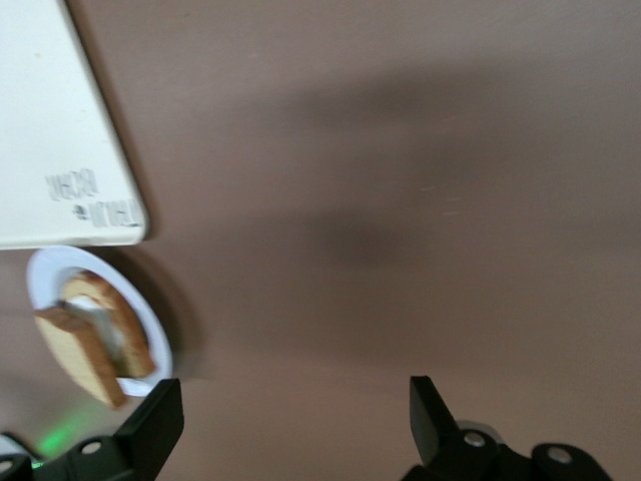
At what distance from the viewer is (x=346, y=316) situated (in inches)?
14.21

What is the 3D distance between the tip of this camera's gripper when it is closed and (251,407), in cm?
35.6

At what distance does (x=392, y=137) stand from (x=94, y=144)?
0.995 ft

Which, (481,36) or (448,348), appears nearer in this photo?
(481,36)

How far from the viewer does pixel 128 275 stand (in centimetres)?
46.3

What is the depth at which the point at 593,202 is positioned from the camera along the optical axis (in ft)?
0.81

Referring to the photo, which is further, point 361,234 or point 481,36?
point 361,234

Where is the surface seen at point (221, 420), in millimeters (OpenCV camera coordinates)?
(-136, 240, 519)

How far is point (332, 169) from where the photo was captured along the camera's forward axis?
305 mm

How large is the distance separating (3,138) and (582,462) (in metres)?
0.58

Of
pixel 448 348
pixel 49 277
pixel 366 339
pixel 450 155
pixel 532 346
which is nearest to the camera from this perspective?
pixel 450 155

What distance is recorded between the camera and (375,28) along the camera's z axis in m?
0.25

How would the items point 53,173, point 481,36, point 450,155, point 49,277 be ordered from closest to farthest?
point 481,36
point 450,155
point 53,173
point 49,277

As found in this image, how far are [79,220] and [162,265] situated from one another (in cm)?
11.9

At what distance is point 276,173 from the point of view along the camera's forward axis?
1.066 ft

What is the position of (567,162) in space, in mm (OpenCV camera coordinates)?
(154, -50, 242)

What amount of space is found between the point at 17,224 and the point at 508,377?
604 millimetres

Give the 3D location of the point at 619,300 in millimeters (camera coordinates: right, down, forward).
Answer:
(204, 40, 264)

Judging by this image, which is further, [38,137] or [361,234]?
[38,137]

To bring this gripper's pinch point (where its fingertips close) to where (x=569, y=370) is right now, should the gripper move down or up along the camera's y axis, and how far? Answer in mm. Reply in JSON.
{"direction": "down", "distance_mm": 40}

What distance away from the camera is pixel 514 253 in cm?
27.8

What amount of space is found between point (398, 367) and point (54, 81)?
0.43 meters

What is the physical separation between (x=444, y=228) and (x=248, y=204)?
6.70 inches

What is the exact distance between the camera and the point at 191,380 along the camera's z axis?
50.6 centimetres

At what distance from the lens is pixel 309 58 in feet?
0.90

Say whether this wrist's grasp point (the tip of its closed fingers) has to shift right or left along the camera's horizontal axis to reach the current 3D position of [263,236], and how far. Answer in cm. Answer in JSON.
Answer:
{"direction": "left", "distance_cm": 4.4}

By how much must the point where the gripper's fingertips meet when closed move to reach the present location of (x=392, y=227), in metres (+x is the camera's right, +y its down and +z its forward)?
(0.065, -0.071, 0.142)
